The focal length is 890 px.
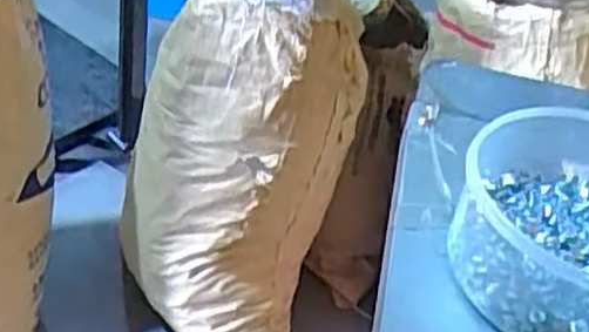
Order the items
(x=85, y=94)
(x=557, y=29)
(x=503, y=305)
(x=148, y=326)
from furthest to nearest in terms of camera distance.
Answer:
(x=85, y=94) > (x=148, y=326) > (x=557, y=29) > (x=503, y=305)

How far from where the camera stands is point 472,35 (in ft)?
4.250

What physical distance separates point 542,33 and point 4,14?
71.7 centimetres

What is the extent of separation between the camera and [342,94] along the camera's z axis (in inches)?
48.97

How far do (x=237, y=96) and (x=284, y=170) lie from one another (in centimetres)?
15.3

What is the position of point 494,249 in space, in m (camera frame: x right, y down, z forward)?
(0.110, 0.046, 0.496)

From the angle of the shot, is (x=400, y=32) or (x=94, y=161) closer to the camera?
(x=400, y=32)

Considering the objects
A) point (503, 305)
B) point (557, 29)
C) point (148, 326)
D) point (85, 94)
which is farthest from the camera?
point (85, 94)

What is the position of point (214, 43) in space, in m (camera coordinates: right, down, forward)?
(-0.105, -0.159, 1.151)

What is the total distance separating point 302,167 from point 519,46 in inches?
13.73

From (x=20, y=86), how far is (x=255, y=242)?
43.3cm

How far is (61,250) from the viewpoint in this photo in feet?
4.952

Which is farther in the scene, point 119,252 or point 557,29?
point 119,252

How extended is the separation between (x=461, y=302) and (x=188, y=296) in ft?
2.987

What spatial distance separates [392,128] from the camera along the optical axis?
5.142ft

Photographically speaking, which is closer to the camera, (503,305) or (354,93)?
(503,305)

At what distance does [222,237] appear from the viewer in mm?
1329

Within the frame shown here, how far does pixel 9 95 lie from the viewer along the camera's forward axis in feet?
3.735

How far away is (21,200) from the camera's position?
124.3 centimetres

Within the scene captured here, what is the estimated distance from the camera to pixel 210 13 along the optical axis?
1.132m

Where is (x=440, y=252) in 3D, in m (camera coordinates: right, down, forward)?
(0.086, 0.051, 0.529)

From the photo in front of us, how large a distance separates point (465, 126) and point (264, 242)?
0.778m

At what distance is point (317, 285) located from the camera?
5.253ft
